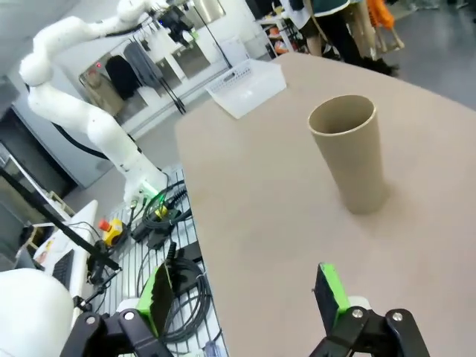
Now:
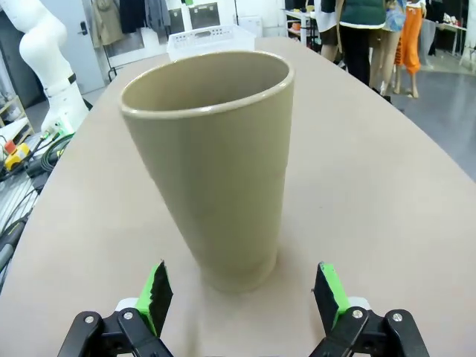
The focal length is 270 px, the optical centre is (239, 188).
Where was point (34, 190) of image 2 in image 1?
[151, 249]
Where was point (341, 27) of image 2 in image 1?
[317, 19]
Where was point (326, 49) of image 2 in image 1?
[311, 41]
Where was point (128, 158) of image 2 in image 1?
[255, 181]
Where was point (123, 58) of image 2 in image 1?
[132, 122]
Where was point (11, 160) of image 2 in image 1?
[110, 236]
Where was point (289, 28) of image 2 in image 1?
[269, 35]
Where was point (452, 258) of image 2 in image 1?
[470, 153]
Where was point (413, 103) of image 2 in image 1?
[403, 53]
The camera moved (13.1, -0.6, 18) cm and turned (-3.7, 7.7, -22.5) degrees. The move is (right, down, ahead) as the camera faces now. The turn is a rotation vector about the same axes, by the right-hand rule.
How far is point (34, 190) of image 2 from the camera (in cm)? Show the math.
Match in image 1: (151, 249)
Lens distortion: too large to triangulate
Depth ~ 57.6 cm
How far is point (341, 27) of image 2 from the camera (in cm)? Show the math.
Match in image 1: (317, 19)
Lens distortion: too large to triangulate
Depth ~ 154.7 cm
